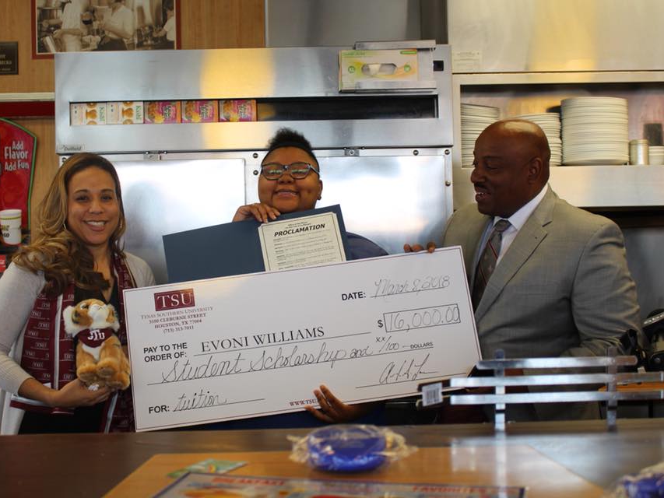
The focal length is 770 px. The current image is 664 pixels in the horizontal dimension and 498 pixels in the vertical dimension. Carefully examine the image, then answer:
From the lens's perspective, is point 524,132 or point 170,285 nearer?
point 170,285

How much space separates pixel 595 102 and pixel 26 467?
9.23ft

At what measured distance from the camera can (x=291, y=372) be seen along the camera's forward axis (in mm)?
1996

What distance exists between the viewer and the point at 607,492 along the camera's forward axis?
0.96 m

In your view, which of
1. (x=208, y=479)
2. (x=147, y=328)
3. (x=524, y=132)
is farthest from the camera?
(x=524, y=132)

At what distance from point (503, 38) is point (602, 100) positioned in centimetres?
51

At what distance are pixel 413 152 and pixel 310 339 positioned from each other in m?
1.39

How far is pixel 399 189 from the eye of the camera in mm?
3182

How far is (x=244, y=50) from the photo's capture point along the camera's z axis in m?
3.18

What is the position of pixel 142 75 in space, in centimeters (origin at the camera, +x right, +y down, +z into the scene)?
(-78, -72, 315)

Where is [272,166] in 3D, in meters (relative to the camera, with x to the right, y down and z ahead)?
(-0.19, -0.26, 2.42)

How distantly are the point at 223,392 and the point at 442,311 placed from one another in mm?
620

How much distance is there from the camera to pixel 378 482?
44.8 inches

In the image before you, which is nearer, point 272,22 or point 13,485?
point 13,485

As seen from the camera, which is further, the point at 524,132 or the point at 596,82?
the point at 596,82

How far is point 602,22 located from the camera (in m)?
3.40

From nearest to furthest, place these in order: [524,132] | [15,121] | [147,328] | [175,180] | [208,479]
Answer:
[208,479], [147,328], [524,132], [175,180], [15,121]

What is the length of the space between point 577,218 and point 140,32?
2.50 metres

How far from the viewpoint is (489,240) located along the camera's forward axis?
8.46ft

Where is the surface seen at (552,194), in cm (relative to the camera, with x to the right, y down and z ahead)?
(74, -18, 259)

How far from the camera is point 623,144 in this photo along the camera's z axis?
3.42m

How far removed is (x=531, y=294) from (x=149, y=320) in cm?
113

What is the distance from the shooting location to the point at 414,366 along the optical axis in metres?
2.03
